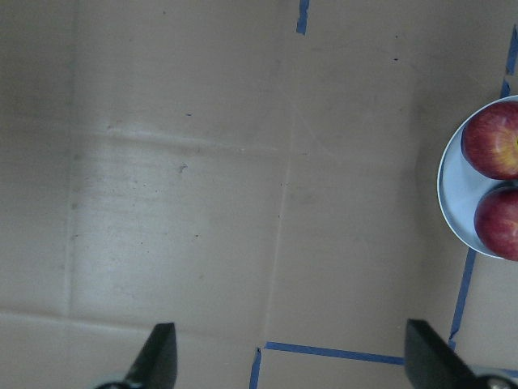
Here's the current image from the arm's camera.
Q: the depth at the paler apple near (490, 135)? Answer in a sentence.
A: The distance from the camera to the paler apple near (490, 135) is 0.358 meters.
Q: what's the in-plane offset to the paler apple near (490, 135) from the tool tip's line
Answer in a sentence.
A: The end effector points straight at the paler apple near (490, 135) after shifting 0.206 meters to the right and 0.091 meters up.
